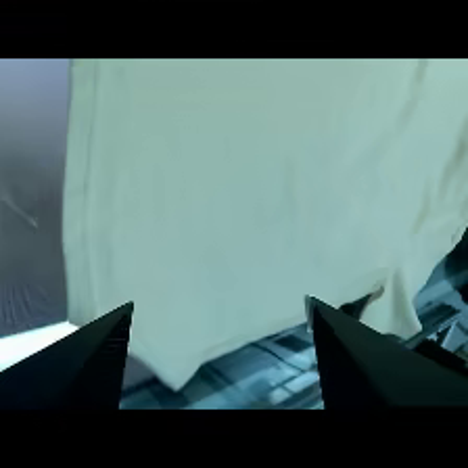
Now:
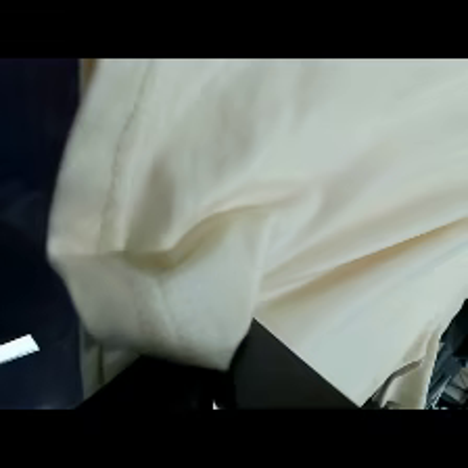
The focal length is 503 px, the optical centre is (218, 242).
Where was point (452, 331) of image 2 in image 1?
[459, 256]
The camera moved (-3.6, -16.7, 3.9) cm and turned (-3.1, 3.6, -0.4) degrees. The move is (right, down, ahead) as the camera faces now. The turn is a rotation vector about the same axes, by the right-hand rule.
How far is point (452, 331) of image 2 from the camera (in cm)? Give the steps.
Same point in image 1: (459, 256)
Lens distortion: small
Corrected for the turn = (459, 256) rotated by (3.1, -3.6, 0.4) degrees = (421, 230)
Shift in y = 230 − 331 = -101 px
Pixels from centre = 230 − 242 = -12 px
Depth = (focal length × move down − pixels from centre × move ahead) / shift = (503 × (-16.7) − (-12) × 3.9) / (-101) = (-8400.1 − (-46.8)) / (-101) = -8353.3 / (-101) = 82.7 cm
